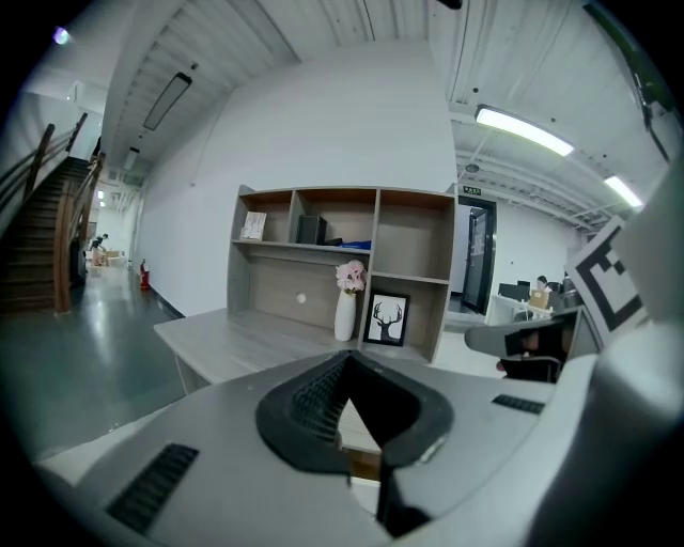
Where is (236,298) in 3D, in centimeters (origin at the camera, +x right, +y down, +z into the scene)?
(-52.1, 12.5, 69.0)

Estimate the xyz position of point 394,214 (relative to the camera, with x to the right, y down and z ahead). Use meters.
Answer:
(0.195, -0.228, 0.590)

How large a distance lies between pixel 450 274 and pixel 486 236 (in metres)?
3.424

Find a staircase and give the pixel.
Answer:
(42,231)

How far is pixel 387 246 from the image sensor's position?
601mm

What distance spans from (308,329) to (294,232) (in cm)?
39.5

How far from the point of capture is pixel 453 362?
453 mm

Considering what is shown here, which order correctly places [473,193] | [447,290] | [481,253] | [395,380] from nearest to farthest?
1. [395,380]
2. [447,290]
3. [473,193]
4. [481,253]

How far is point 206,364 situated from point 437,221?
0.860 meters

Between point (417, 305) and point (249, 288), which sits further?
point (249, 288)

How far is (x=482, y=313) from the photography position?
101.95 inches

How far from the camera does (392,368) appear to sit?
8.5 centimetres

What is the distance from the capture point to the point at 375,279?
619 millimetres

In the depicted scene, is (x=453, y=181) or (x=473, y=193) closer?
(x=453, y=181)

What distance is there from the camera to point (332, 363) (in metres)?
0.088

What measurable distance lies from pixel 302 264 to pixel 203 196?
1132 mm

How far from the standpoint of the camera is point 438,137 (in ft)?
1.734

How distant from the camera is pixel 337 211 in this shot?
0.654 meters
